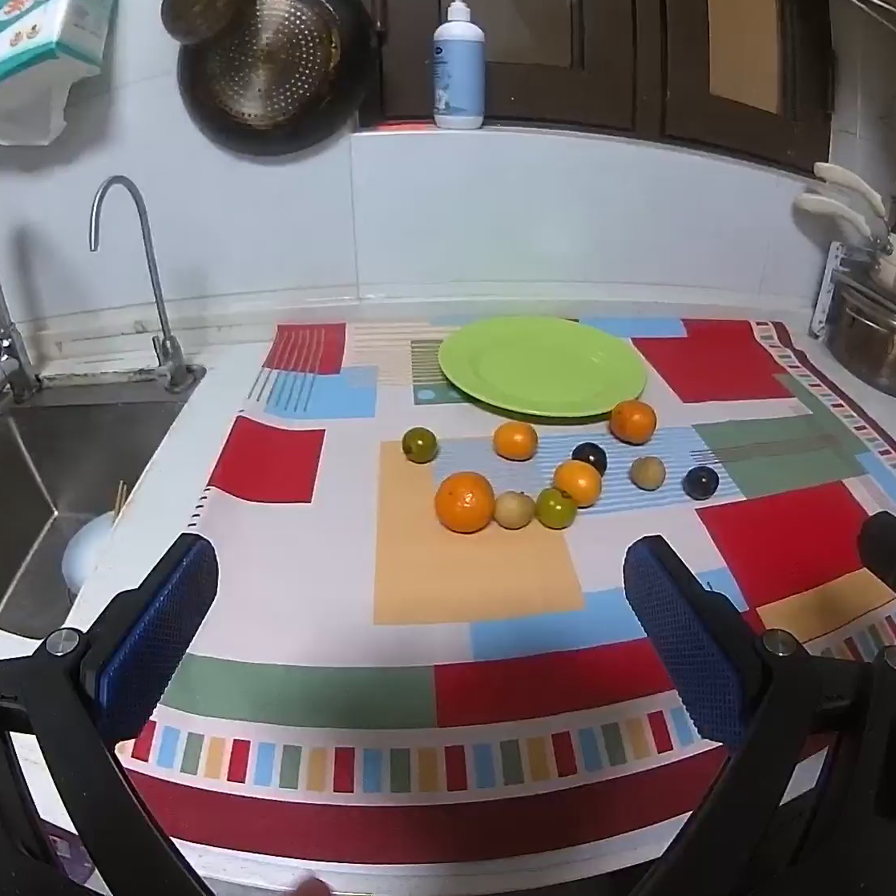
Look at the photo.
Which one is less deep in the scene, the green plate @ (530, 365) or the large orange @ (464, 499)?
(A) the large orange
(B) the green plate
A
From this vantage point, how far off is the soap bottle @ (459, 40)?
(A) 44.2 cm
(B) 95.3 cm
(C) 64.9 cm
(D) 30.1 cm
A
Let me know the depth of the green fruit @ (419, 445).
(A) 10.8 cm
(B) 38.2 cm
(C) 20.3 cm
B
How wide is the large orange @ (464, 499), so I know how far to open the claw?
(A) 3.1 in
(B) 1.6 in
B
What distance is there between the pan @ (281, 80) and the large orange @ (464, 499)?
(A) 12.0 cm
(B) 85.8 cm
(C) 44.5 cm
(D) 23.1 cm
C
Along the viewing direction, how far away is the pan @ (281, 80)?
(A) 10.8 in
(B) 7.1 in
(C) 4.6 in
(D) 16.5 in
D
